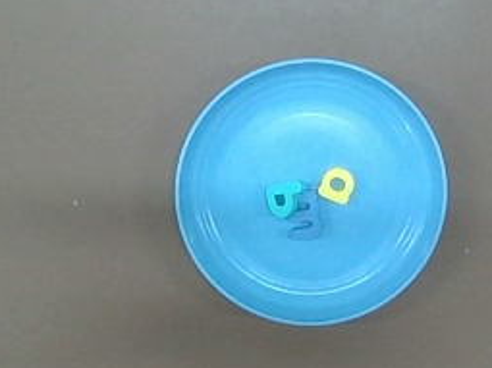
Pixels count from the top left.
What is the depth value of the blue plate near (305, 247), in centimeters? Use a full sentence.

The distance from the camera to the blue plate near (305, 247) is 56.8cm.

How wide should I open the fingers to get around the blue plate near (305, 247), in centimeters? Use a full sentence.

The width of the blue plate near (305, 247) is 19.7cm.

